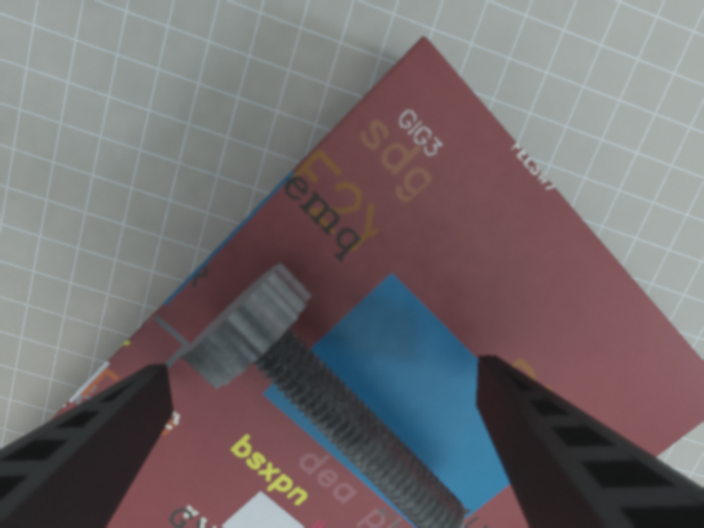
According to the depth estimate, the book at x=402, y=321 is 4.3 inches from the camera.
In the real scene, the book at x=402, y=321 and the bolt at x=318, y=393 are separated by 1.2 inches, point to point.
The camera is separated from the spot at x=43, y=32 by 4.6 inches.
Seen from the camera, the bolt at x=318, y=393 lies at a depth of 3.7 inches.
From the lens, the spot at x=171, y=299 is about 4.3 inches away.
